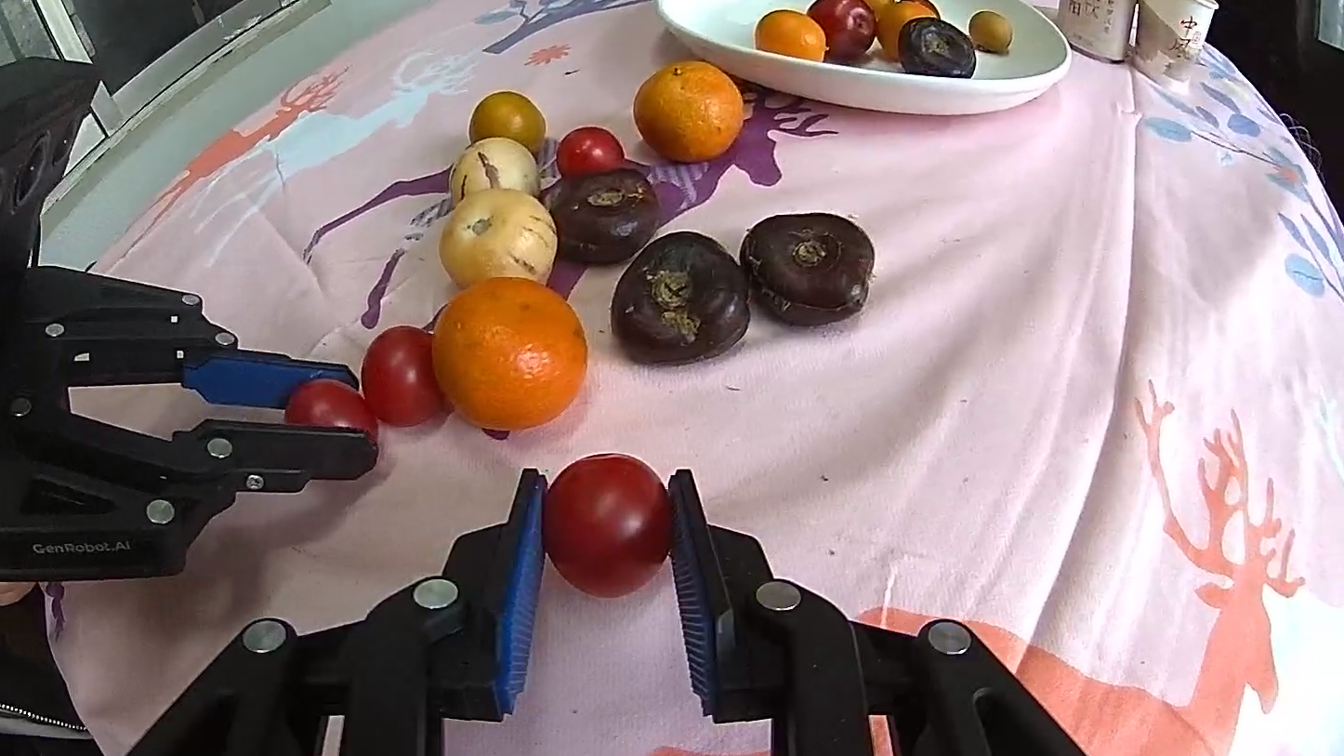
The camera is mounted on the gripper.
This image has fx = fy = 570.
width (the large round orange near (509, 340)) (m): 0.043
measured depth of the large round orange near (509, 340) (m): 0.149
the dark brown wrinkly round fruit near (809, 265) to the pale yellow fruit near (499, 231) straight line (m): 0.102
